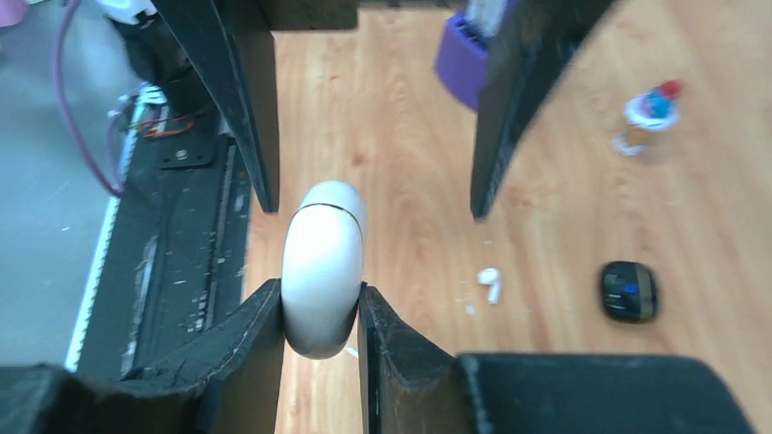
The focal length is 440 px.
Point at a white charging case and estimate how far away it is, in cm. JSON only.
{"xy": [322, 253], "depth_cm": 11.4}
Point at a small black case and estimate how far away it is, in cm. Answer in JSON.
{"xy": [629, 291], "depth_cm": 35.3}
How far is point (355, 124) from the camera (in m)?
0.498
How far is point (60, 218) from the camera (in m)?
0.489
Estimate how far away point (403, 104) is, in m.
0.502
